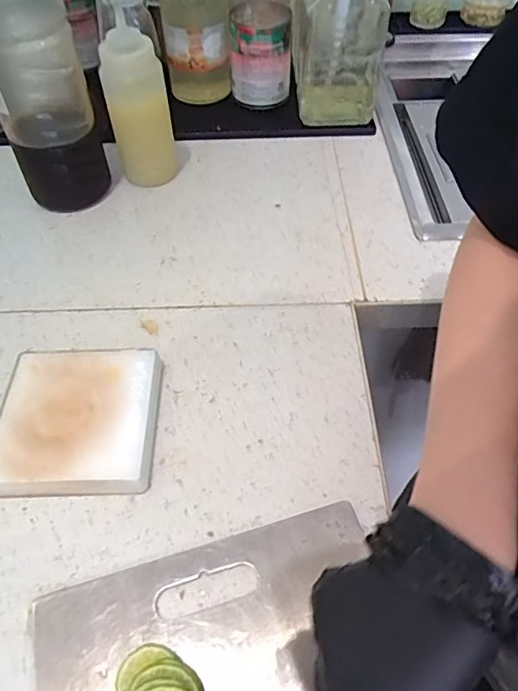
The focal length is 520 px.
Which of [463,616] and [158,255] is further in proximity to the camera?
[158,255]

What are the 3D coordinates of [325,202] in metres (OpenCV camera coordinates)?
(0.078, -0.169, 0.610)

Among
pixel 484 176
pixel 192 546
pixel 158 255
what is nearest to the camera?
pixel 484 176

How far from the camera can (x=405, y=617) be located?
250 mm

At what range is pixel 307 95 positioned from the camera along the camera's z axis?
0.65 meters

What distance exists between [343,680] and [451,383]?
0.512 feet

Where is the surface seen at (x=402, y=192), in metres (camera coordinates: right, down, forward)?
(0.170, -0.181, 0.614)

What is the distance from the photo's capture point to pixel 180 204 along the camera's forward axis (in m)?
0.61

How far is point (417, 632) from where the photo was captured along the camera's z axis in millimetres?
247

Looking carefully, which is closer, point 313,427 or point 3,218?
point 313,427

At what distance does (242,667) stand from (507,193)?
325mm

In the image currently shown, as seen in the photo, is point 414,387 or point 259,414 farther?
point 414,387

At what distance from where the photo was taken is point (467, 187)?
305 mm

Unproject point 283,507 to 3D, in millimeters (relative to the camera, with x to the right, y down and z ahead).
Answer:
(18, 120, 399)

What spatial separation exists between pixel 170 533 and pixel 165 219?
0.35 m

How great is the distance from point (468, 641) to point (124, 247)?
0.47 meters

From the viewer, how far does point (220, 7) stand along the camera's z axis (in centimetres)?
66.9

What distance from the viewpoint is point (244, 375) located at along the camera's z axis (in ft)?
1.55

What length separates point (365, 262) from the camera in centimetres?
55.4

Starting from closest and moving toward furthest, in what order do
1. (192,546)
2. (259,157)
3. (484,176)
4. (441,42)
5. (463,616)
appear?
(463,616) < (484,176) < (192,546) < (259,157) < (441,42)

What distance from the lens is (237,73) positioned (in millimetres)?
682

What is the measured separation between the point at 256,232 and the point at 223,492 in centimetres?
29.7

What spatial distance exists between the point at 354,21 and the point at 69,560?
63.9 cm
